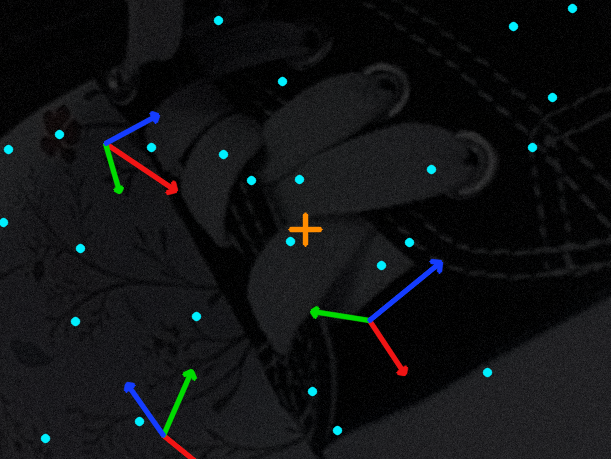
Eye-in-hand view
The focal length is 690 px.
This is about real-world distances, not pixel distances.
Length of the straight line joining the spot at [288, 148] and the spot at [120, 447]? approximately 5.7 inches
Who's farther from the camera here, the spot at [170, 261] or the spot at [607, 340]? the spot at [170, 261]
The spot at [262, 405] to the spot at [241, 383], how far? approximately 0.3 inches
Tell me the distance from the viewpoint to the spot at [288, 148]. approximately 3.9 inches
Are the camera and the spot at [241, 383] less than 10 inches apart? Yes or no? yes
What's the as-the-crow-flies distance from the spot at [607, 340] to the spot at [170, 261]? approximately 4.6 inches
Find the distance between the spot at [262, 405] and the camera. approximately 6.6 inches
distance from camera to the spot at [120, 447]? approximately 8.1 inches
